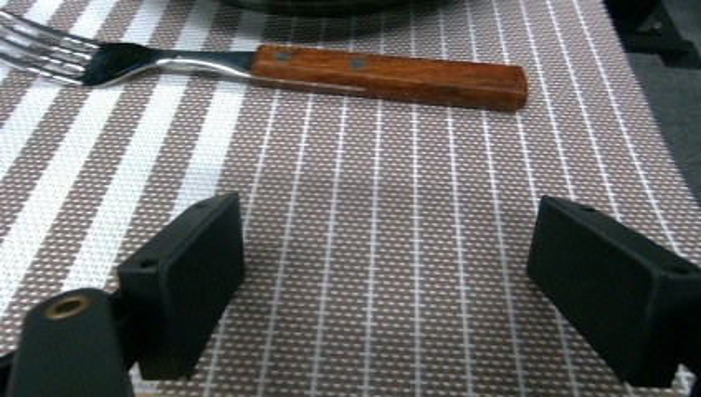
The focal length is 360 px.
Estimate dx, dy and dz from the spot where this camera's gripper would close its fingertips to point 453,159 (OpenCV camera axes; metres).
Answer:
(0.026, -0.020, 0.009)

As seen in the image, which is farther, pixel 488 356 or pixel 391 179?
pixel 391 179

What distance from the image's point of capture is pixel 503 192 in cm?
11.5

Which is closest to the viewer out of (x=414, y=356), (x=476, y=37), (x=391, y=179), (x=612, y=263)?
(x=612, y=263)

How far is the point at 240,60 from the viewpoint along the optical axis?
0.436 ft

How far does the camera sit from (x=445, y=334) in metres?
0.094

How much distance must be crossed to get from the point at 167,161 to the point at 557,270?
0.117m

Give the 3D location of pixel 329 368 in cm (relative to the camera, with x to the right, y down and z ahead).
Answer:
(-0.5, 4.2, 9.0)

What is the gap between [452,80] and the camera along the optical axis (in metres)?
0.125

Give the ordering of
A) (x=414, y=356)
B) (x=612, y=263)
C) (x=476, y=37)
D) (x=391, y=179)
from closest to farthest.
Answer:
(x=612, y=263) < (x=414, y=356) < (x=391, y=179) < (x=476, y=37)

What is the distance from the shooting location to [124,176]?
11.5 centimetres

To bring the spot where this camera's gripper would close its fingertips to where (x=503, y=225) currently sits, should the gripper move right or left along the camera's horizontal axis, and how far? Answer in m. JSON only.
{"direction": "right", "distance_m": 0.038}

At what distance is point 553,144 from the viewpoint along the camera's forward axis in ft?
0.411

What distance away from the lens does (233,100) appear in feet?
0.433

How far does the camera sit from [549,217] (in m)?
0.081

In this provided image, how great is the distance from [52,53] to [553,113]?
19.4 cm

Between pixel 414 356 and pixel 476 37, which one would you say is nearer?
pixel 414 356

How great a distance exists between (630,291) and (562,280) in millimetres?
16

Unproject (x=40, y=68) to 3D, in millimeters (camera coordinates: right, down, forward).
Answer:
(-116, -49, 134)

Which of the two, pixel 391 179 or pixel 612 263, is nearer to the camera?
pixel 612 263

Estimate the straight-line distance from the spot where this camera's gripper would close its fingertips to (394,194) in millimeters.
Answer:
9

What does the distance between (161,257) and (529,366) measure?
0.090 meters

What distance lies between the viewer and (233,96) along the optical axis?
0.132 meters

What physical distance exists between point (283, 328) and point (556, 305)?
0.066 m

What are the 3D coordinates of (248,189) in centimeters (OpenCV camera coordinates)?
(-3.2, -0.3, 11.4)

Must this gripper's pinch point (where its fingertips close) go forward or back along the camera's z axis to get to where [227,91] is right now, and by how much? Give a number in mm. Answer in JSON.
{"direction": "forward", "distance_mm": 21}

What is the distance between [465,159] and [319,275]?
2.45 inches
